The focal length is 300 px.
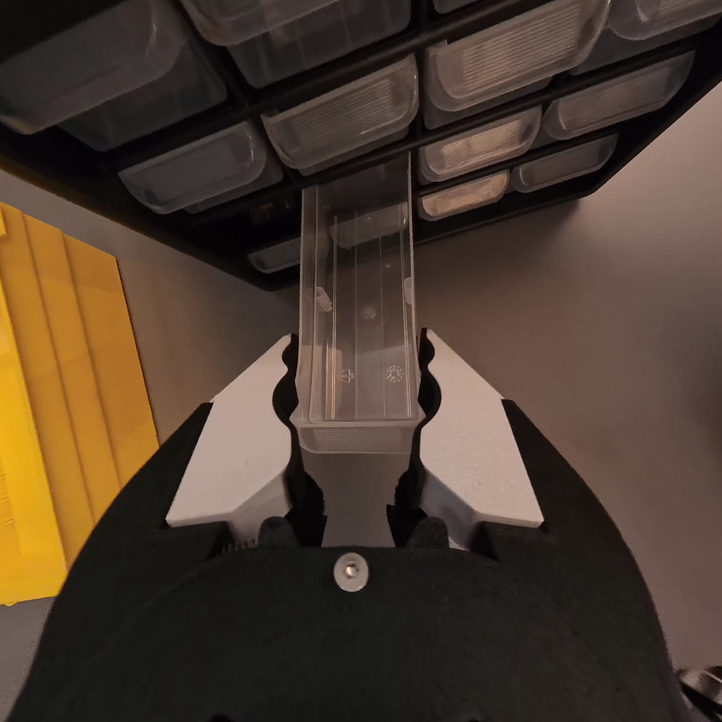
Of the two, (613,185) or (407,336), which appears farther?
(613,185)

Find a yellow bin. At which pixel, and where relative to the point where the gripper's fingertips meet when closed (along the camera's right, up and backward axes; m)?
[47,390], offset (-0.206, -0.034, -0.047)

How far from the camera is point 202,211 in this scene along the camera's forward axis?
0.506 feet

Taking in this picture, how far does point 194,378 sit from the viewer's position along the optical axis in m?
0.281

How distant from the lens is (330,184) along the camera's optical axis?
16.6cm

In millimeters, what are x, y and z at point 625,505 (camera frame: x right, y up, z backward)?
(198, -108, -227)

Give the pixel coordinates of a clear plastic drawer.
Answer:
(359, 375)

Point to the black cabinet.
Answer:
[219,238]

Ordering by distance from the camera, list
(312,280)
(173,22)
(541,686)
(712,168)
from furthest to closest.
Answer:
(712,168) > (312,280) > (173,22) > (541,686)

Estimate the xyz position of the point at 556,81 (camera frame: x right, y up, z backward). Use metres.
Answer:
(0.082, 0.118, -0.127)

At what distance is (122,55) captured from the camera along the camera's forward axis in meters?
0.072

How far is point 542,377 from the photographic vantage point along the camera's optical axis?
0.235 m

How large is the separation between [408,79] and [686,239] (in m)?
0.247

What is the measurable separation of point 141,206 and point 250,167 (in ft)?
0.170

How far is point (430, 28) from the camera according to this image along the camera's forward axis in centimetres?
9.3

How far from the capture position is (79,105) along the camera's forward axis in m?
0.078

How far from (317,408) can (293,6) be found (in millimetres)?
125

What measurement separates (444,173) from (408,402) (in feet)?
0.386

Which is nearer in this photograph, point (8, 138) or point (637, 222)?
point (8, 138)

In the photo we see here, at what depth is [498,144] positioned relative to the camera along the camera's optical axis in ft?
0.483
